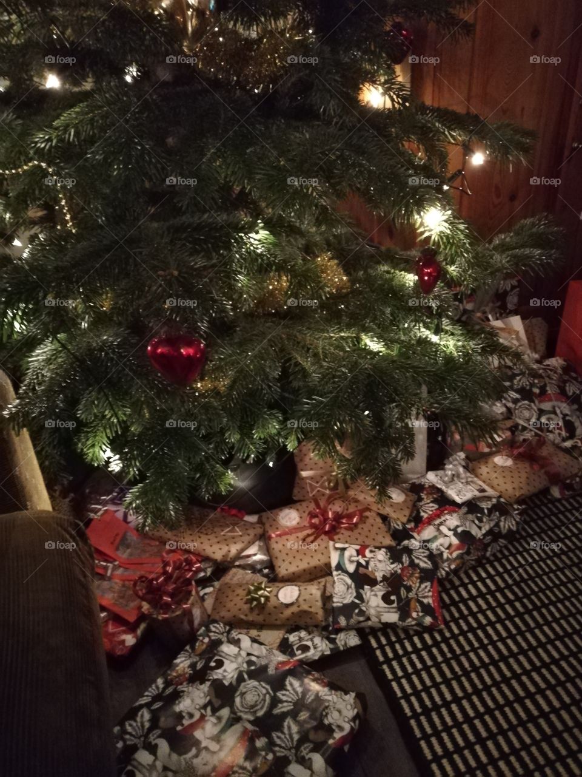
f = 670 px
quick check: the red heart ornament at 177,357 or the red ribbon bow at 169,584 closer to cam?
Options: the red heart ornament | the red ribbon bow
the red heart ornament
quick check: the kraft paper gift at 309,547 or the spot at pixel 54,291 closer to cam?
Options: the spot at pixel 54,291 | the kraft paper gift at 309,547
the spot at pixel 54,291
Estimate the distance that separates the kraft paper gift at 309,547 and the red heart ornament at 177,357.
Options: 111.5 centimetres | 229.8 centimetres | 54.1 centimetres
54.1 centimetres
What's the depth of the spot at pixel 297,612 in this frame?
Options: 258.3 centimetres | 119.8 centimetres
119.8 centimetres
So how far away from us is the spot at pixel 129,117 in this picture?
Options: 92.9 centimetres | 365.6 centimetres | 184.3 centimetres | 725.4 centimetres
92.9 centimetres
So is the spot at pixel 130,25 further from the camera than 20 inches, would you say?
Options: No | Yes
Yes
